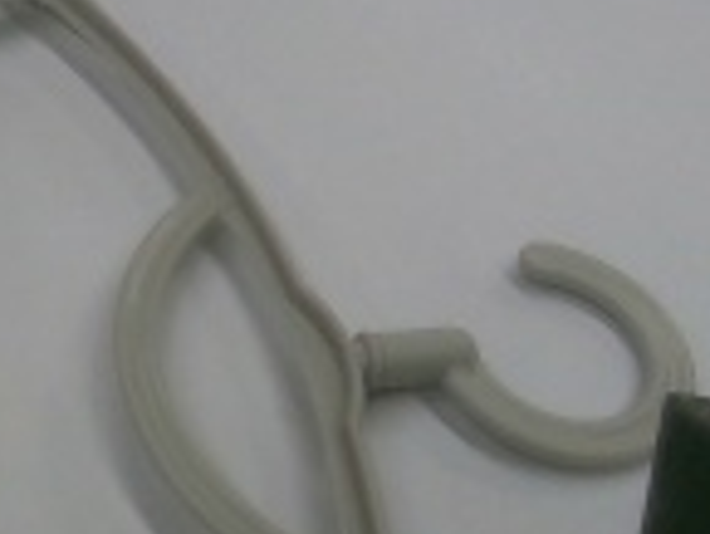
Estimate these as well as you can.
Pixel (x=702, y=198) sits 31.6 cm from the camera.
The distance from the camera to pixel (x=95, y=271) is 25.7 cm.
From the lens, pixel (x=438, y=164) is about 30.7 cm away.
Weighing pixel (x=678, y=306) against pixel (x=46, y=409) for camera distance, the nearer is pixel (x=46, y=409).
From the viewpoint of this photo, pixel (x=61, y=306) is 24.7 cm away.
